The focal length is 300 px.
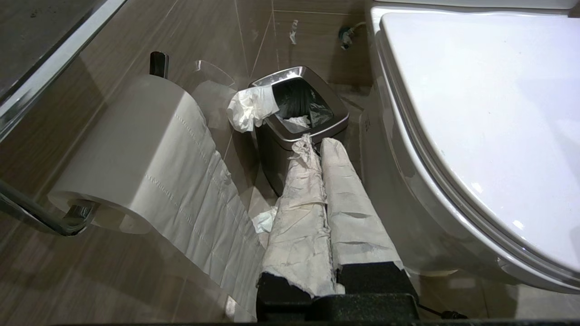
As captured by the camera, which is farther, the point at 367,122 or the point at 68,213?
the point at 367,122

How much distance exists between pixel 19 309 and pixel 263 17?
83.5 centimetres

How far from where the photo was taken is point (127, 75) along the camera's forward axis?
0.291m

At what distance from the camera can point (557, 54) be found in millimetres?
485

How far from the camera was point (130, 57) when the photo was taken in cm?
29.1

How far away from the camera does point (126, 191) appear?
6.79 inches

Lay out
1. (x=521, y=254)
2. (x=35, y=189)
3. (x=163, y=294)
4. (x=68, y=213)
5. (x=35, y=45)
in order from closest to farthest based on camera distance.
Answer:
(x=35, y=45) → (x=68, y=213) → (x=35, y=189) → (x=521, y=254) → (x=163, y=294)

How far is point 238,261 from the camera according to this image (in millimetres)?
390

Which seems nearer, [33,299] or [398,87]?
[33,299]

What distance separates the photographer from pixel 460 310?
0.689m

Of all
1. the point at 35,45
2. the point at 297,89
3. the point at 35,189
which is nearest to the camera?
the point at 35,45

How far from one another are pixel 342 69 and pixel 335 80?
58mm

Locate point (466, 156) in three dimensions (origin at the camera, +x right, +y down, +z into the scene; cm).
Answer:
(22.5, -1.4, 37.8)

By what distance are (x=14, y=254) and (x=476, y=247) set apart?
0.459 m

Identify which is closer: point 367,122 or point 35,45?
point 35,45

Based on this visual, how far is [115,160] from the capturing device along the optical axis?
0.178 meters

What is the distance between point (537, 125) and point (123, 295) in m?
0.566

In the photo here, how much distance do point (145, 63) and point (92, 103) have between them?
0.086 m

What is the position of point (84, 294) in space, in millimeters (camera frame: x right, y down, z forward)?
(-189, 115, 264)

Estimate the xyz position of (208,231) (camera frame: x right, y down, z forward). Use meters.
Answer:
(-0.081, 0.062, 0.283)

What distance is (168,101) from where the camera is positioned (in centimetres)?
21.7

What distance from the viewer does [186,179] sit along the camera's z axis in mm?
231

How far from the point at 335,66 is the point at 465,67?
66.5 cm
